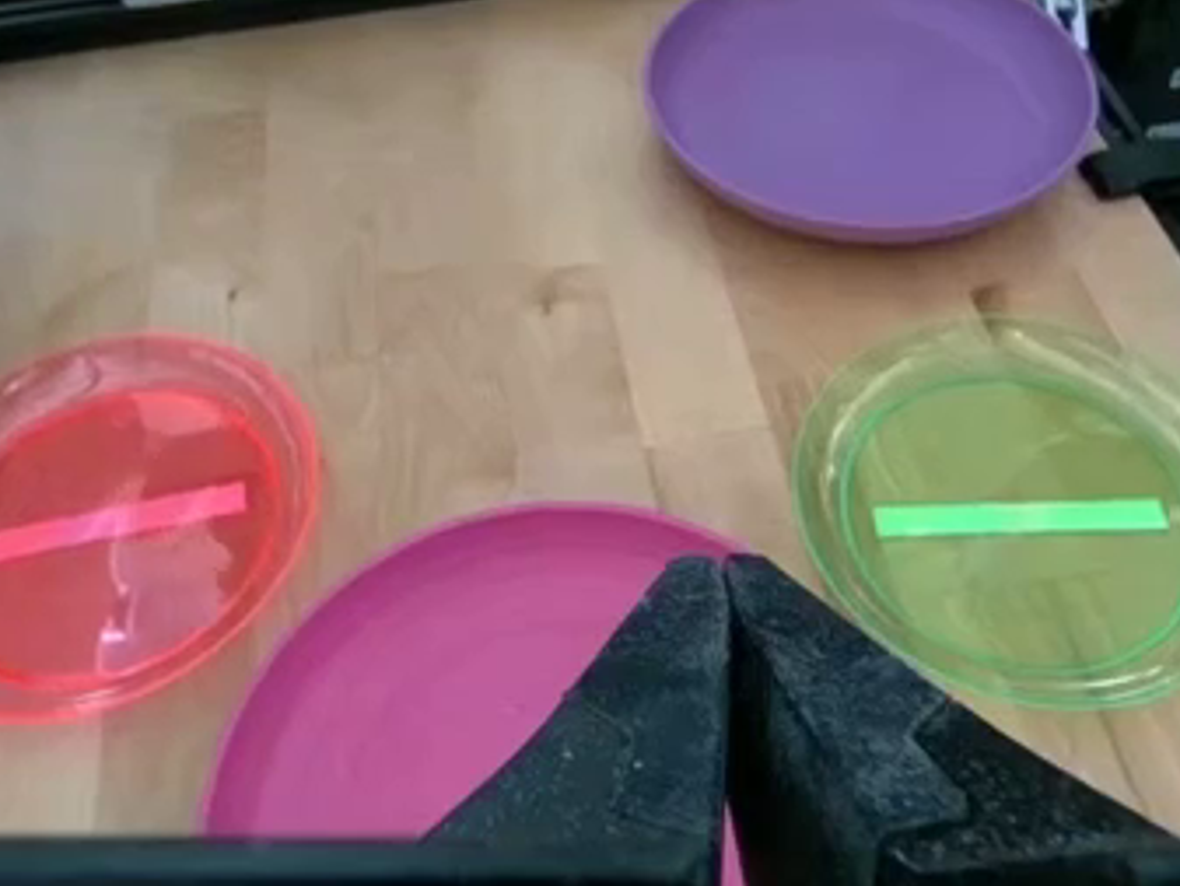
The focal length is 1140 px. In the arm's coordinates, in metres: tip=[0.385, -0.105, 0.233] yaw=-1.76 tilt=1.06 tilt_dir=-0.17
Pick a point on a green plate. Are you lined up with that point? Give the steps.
Green plate: pixel (1034, 516)
Going straight down, the gripper lands: below the picture
Gap right in the picture ≈ 0.125 m
Gap up in the picture ≈ 0.173 m
Picture right, in the arm's axes = (cos(yaw), sin(yaw)) = (cos(-1.76), sin(-1.76)) = (-0.188, -0.982)
Picture up, in the arm's axes = (-sin(yaw), cos(yaw)) = (0.982, -0.188)
Move = gap right × picture right + gap up × picture up = 0.125 × (-0.188, -0.982) + 0.173 × (0.982, -0.188) = (0.146, -0.155) m
Goal = tip + move = (0.385, -0.105) + (0.146, -0.155) = (0.531, -0.260) m
Distance to move = √(0.146² + (-0.155)²) = 0.213 m
Lined up (within 0.02 m)? 0.213 ≥ 0.02, so no
